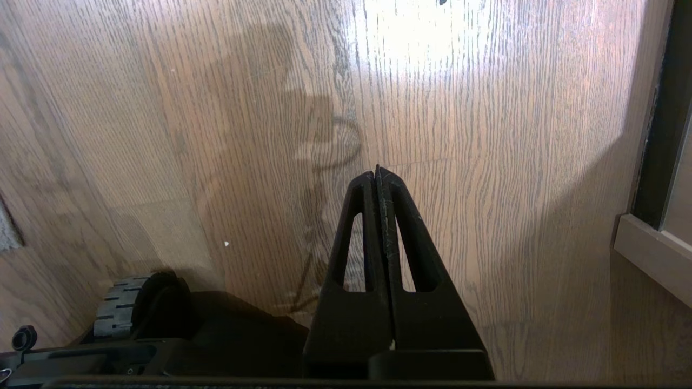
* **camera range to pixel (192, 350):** 37.7 cm.
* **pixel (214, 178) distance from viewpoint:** 48.6 cm.
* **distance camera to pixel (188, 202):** 49.9 cm.
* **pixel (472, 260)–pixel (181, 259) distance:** 45.1 cm.
